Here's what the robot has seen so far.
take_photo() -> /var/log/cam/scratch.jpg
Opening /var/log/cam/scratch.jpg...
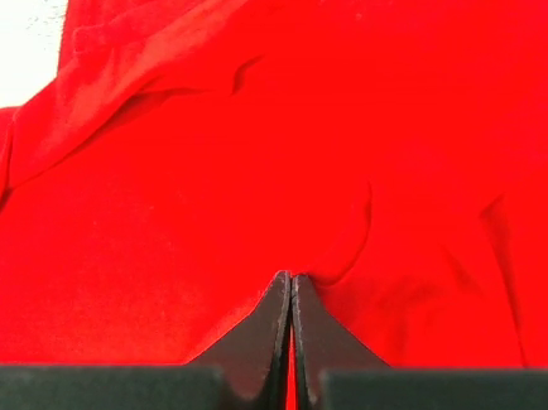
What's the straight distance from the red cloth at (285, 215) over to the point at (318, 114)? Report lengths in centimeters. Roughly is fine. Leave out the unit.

5

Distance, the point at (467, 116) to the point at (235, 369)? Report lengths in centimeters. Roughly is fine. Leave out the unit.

18

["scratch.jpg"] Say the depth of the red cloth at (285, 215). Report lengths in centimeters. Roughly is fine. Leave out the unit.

26

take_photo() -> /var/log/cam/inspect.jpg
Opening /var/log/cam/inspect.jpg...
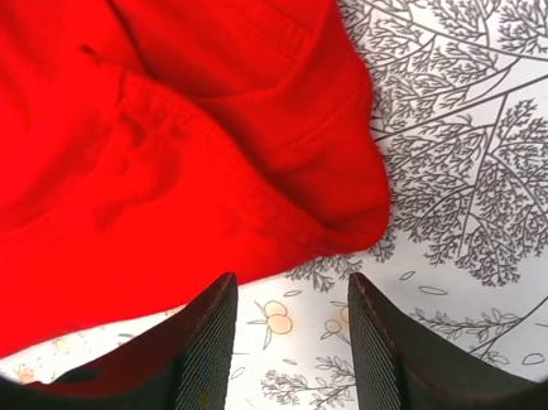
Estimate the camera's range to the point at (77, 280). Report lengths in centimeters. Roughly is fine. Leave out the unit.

23

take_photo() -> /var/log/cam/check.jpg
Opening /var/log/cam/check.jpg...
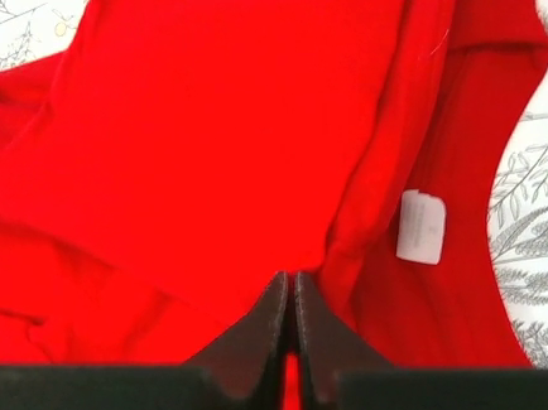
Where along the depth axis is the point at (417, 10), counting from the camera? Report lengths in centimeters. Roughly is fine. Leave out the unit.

18

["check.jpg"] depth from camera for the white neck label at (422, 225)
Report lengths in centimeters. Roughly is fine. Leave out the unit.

19

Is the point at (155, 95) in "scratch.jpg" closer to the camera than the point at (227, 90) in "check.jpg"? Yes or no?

No

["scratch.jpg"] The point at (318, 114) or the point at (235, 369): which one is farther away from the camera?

point at (318, 114)

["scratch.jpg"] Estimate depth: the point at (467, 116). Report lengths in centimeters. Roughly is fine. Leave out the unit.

22

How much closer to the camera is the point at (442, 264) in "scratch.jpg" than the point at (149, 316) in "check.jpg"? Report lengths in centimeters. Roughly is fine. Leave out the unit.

3

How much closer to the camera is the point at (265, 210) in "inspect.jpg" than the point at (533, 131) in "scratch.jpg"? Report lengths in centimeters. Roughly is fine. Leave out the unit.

4

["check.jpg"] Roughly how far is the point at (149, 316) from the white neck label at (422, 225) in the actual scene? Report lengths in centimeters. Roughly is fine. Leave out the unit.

15

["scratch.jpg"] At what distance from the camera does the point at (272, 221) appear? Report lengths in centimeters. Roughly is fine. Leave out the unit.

26

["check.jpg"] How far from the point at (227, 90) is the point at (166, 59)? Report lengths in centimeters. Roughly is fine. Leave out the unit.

4

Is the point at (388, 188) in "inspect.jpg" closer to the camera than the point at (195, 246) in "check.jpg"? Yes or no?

Yes

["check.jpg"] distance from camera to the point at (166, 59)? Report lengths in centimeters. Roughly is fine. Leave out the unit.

23

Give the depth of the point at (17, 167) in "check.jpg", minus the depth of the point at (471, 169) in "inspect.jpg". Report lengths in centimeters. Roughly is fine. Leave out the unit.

11

